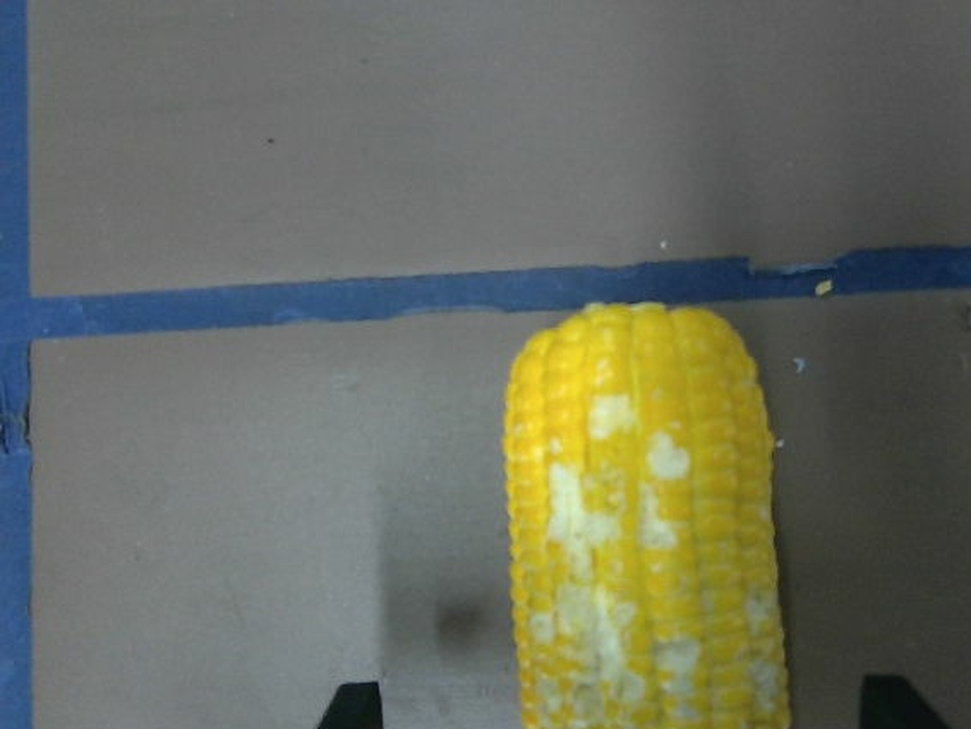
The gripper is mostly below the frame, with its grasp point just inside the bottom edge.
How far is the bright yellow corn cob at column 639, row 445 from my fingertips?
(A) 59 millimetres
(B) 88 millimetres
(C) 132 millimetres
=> (A) 59 millimetres
